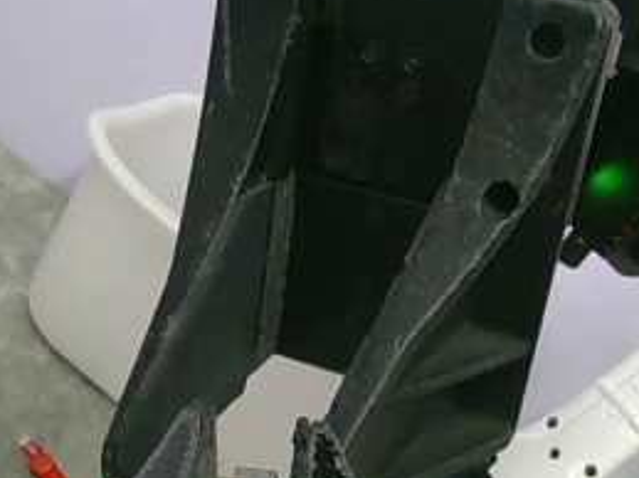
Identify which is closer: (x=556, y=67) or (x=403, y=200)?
(x=556, y=67)

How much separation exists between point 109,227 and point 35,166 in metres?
0.299

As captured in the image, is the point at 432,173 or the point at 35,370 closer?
the point at 432,173

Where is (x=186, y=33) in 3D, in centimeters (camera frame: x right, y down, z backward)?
(-11.2, -17.2, -82.8)

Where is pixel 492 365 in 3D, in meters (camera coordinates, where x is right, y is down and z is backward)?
(0.038, 0.028, -0.214)

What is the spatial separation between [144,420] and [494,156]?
0.286ft

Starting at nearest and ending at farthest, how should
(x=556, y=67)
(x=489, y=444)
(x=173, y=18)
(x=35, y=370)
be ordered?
(x=556, y=67)
(x=489, y=444)
(x=35, y=370)
(x=173, y=18)

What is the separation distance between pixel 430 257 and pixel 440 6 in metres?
0.059

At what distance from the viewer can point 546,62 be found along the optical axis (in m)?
0.196

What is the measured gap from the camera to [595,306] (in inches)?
31.94

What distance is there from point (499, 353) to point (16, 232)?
605 millimetres

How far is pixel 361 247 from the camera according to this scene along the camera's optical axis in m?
0.235

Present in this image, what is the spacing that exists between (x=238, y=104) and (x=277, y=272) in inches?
1.72

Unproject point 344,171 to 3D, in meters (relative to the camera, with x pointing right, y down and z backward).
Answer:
(0.006, -0.016, -0.232)

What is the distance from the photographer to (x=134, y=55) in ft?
2.762

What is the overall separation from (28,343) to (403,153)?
482 millimetres

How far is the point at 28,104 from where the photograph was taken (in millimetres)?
873

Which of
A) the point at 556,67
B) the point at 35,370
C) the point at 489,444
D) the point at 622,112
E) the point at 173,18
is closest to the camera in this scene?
the point at 556,67

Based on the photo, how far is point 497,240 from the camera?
192 millimetres

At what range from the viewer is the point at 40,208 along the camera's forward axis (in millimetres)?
806

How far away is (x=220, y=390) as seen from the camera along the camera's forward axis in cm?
21.5

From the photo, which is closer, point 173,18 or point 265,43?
point 265,43

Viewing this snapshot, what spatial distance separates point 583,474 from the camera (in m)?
0.531
